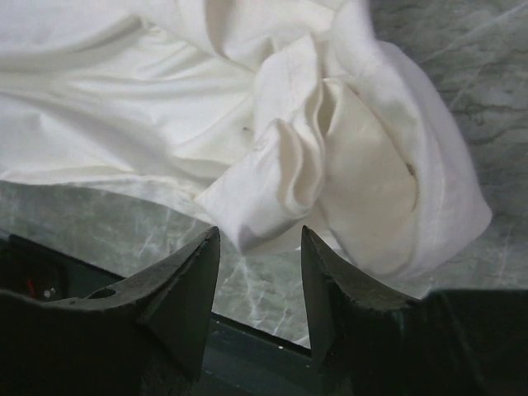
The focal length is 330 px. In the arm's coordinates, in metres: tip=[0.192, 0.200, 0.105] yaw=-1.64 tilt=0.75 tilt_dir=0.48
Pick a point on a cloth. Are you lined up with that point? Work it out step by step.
Cloth: at (151, 80)
Where the gripper would land if lowered straight down: (267, 230)
Error right in the image: about -0.144 m
Error up in the image: about 0.082 m
Image right, in the arm's axes = (cos(yaw), sin(yaw)) = (cos(-1.64), sin(-1.64)) = (-0.069, -0.998)
Image up, in the arm's axes = (-sin(yaw), cos(yaw)) = (0.998, -0.069)
Move = error right * image right + error up * image up = -0.144 * (-0.069, -0.998) + 0.082 * (0.998, -0.069) = (0.092, 0.138) m
Target = tip + move = (0.192, 0.200) + (0.092, 0.138) = (0.284, 0.338) m
Distance to move = sqrt(0.092^2 + 0.138^2) = 0.166 m
Lined up (within 0.02 m)? 0.166 >= 0.02, so no
